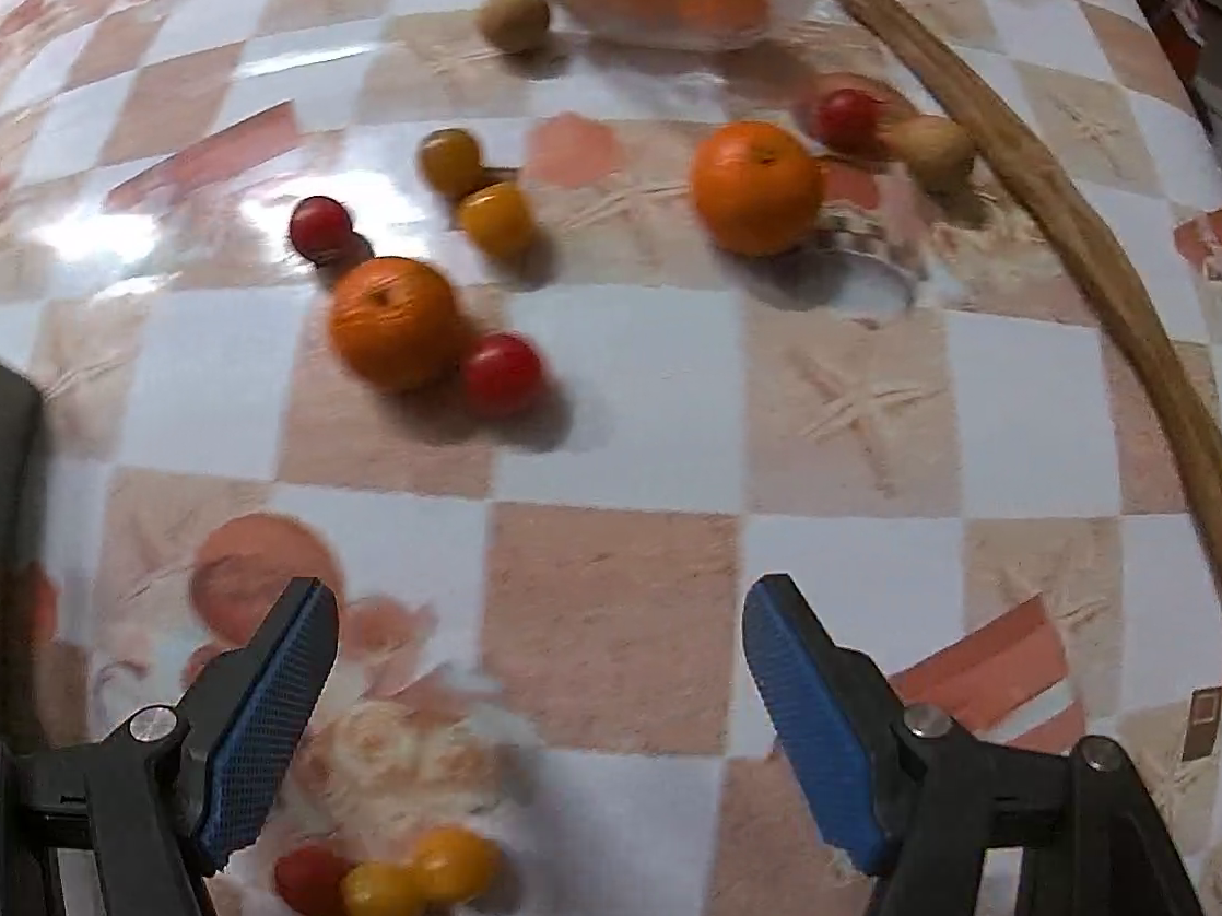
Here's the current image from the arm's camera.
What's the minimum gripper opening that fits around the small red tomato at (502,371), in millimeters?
It measures about 20 mm.
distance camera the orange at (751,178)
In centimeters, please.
About 16.3 cm from the camera.
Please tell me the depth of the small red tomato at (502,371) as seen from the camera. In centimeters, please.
Its depth is about 16.8 cm.
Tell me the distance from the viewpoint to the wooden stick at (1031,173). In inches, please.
Approximately 6.8 in.
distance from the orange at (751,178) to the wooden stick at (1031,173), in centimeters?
About 11.5 cm apart.
